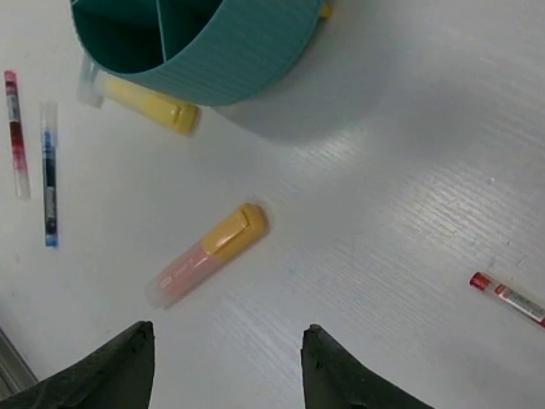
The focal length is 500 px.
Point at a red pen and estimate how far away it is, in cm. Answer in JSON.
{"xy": [14, 120], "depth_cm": 52.4}
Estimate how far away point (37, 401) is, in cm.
8.7
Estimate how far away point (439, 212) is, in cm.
27.3
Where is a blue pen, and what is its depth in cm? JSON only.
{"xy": [49, 110], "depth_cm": 49.4}
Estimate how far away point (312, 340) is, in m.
0.13
